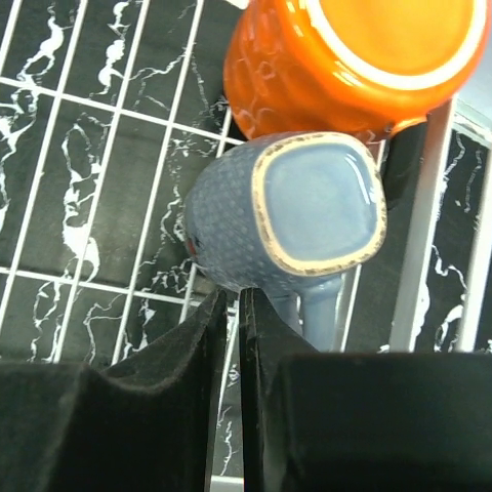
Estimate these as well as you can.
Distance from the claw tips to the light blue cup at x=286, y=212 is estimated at 1.7 inches.
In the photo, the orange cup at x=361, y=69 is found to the right of the gripper.
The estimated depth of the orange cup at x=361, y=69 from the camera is 5.1 inches.
